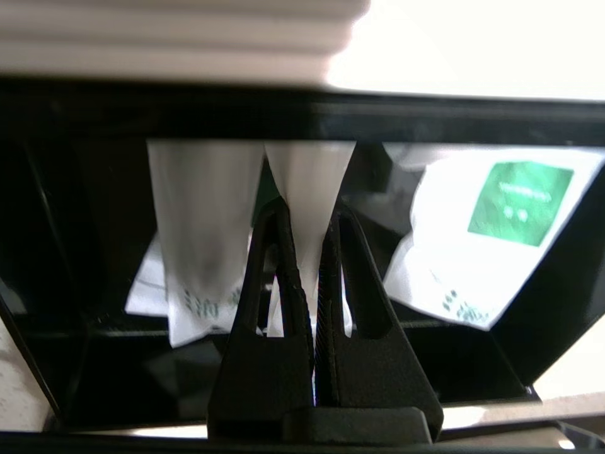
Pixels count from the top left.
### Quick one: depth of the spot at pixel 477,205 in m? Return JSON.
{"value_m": 0.138}

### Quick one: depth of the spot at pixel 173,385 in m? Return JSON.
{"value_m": 0.169}

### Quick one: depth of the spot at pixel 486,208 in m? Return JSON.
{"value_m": 0.138}

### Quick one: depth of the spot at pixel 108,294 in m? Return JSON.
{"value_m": 0.165}

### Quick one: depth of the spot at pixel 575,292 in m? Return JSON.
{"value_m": 0.166}

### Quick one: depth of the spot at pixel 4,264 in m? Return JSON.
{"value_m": 0.107}

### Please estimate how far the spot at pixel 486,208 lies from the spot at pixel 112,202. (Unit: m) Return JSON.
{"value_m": 0.130}

